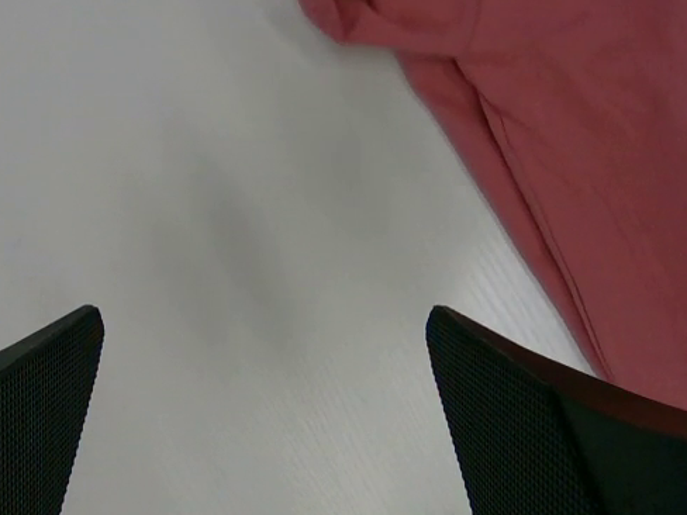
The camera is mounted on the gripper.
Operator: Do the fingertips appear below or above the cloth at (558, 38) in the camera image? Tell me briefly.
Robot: In the camera image, the fingertips are below the cloth at (558, 38).
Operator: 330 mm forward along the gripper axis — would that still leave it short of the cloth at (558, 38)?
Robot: nope
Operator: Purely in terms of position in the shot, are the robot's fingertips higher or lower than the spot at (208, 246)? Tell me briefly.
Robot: The robot's fingertips are lower in the shot.
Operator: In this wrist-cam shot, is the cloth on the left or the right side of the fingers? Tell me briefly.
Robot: I'd say right.
